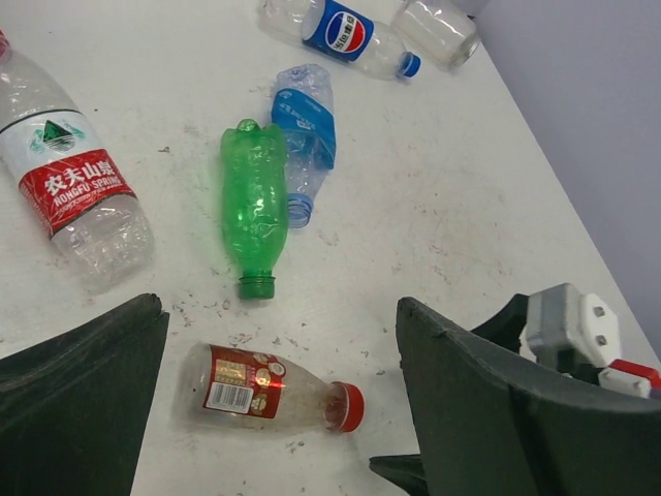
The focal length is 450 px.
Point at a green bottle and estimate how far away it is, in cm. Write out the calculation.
Pixel: (254, 145)
Edges: (253, 120), (256, 299)
Size in the image = √((256 - 253)² + (299 - 120)²) = 179 px
Physical size ≈ 15.9 cm
Distance from the camera = focal length × physical size / size in the image = 450 × 15.9 / 179 = 40.0 cm
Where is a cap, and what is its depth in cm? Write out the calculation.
Pixel: (354, 408)
Edges: (348, 384), (351, 431)
Size in the image = √((351 - 348)² + (431 - 384)²) = 47 px
Physical size ≈ 3.7 cm
Distance from the camera = focal length × physical size / size in the image = 450 × 3.7 / 47 = 35.4 cm
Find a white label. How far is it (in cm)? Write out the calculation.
Pixel: (53, 134)
Edges: (1, 158), (87, 123)
Size in the image = √((87 - 1)² + (158 - 123)²) = 93 px
Physical size ≈ 6.5 cm
Distance from the camera = focal length × physical size / size in the image = 450 × 6.5 / 93 = 31.5 cm
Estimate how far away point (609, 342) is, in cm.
22.9
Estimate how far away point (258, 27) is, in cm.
55.4
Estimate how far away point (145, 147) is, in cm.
41.6
